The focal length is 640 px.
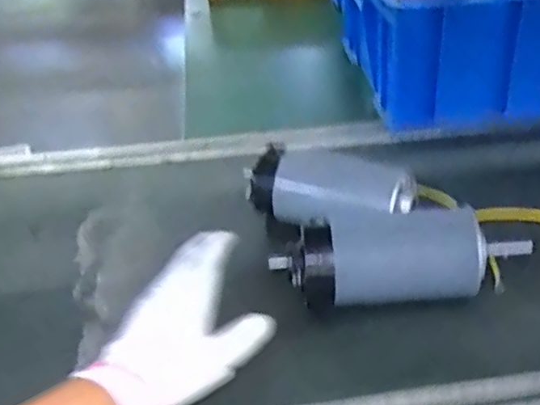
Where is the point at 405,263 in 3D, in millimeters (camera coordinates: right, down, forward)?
(119, 54, 551)

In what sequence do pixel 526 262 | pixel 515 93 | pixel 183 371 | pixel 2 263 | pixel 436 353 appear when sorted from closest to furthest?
pixel 183 371
pixel 436 353
pixel 526 262
pixel 2 263
pixel 515 93

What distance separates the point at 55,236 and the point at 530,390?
511mm

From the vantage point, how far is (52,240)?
711 millimetres

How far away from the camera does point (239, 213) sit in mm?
682

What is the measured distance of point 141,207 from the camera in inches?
29.68

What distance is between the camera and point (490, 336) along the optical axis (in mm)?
560

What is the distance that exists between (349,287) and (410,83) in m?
0.38

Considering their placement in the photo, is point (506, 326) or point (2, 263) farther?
point (2, 263)

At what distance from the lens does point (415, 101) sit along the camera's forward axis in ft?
2.75

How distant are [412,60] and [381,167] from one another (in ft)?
0.48

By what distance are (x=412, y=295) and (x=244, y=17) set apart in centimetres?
91.6

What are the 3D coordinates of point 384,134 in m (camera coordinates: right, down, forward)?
(0.152, -0.090, 0.837)

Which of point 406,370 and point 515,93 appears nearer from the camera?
point 406,370

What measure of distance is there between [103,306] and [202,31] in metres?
0.94

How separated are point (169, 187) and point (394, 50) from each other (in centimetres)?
32.5

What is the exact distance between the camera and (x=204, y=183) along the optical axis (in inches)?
30.21

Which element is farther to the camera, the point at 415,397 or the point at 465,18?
the point at 465,18

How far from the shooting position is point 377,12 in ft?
2.83

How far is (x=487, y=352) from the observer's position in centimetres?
55.4

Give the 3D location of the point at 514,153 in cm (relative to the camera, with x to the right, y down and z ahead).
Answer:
(32.2, -6.4, 82.0)

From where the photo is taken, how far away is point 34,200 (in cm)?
82.2

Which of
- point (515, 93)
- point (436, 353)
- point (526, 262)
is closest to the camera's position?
point (436, 353)
